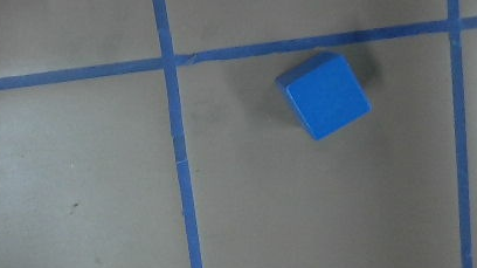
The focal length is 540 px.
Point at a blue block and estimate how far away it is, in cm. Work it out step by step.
Location: (322, 90)
Edge pixels: (294, 111), (354, 76)
Size in the image = √((354 - 294)² + (111 - 76)²) = 69 px
True size ≈ 5.1 cm
Depth = focal length × true size / size in the image = 540 × 5.1 / 69 = 39.9 cm
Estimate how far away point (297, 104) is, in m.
0.402
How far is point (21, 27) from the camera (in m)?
0.432
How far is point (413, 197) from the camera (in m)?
0.470
